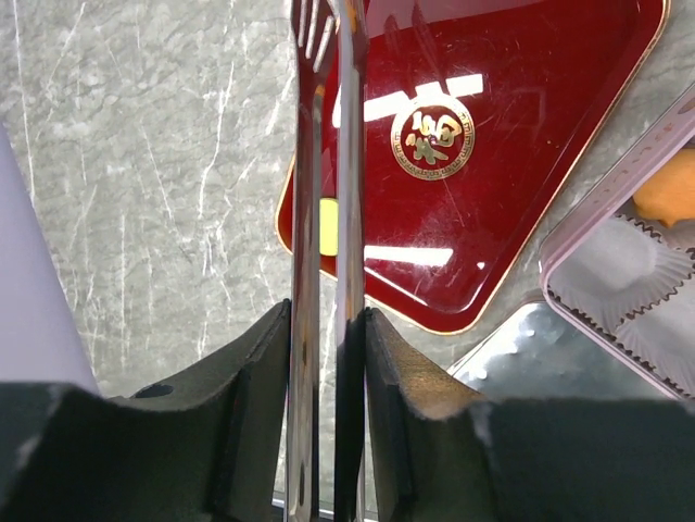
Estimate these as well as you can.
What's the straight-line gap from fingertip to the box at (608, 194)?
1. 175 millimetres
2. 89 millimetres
1

